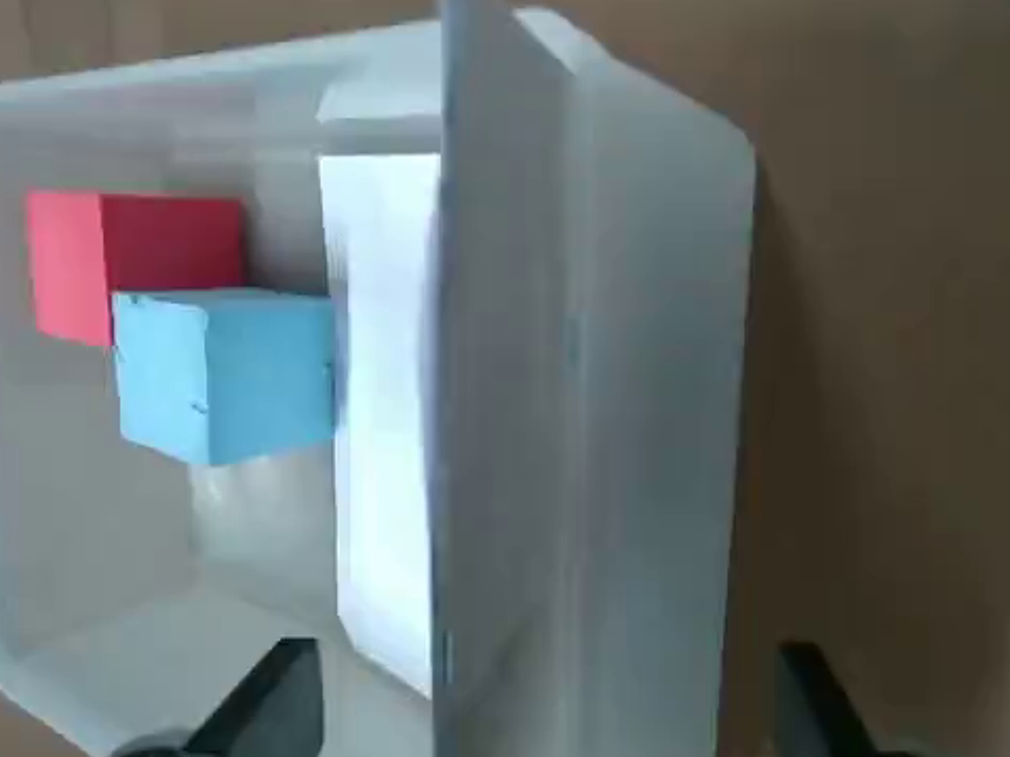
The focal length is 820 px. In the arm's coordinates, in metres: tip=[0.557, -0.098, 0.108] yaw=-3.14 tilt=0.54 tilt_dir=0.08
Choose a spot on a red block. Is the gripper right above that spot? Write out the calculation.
Red block: at (98, 243)
Spot straight below the gripper: (552, 656)
Gap right in the picture ≈ -0.249 m
Gap up in the picture ≈ 0.080 m
Picture right, in the arm's axes = (cos(yaw), sin(yaw)) = (cos(-3.14), sin(-3.14)) = (-1.000, -0.002)
Picture up, in the arm's axes = (-sin(yaw), cos(yaw)) = (0.002, -1.000)
Move = gap right · picture right + gap up · picture up = -0.249 · (-1.000, -0.002) + 0.080 · (0.002, -1.000) = (0.249, -0.080) m
Goal = tip + move = (0.557, -0.098) + (0.249, -0.080) = (0.806, -0.178) m
Length of the move = √(0.249² + (-0.080)²) = 0.262 m
Lined up (within 0.02 m)? 0.262 ≥ 0.02, so no
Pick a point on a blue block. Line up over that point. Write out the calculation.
Blue block: at (224, 374)
Spot straight below the gripper: (552, 656)
Gap right in the picture ≈ -0.184 m
Gap up in the picture ≈ 0.033 m
Picture right, in the arm's axes = (cos(yaw), sin(yaw)) = (cos(-3.14), sin(-3.14)) = (-1.000, -0.002)
Picture up, in the arm's axes = (-sin(yaw), cos(yaw)) = (0.002, -1.000)
Move = gap right · picture right + gap up · picture up = -0.184 · (-1.000, -0.002) + 0.033 · (0.002, -1.000) = (0.184, -0.033) m
Goal = tip + move = (0.557, -0.098) + (0.184, -0.033) = (0.741, -0.131) m
Length of the move = √(0.184² + (-0.033)²) = 0.187 m
Lined up already (within 0.02 m)? 0.187 ≥ 0.02, so no
